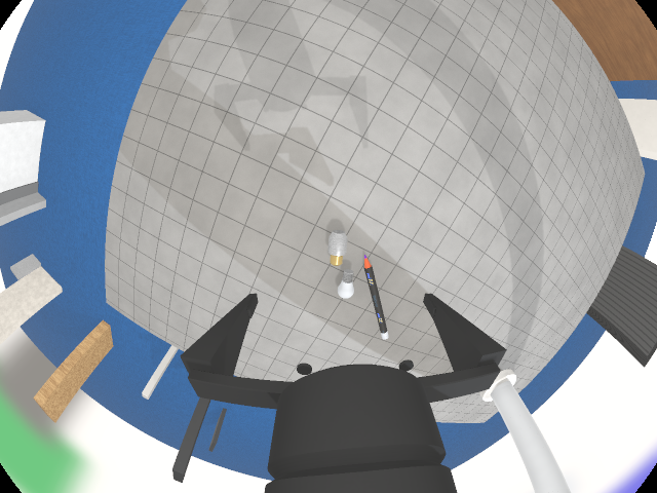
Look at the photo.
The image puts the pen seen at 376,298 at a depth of 285 millimetres.
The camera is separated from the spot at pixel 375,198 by 252 millimetres.
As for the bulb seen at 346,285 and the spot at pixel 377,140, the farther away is the bulb seen at 346,285.
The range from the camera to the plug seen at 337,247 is 250 millimetres.
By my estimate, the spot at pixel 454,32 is 179 millimetres from the camera.
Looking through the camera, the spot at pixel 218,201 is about 249 millimetres away.
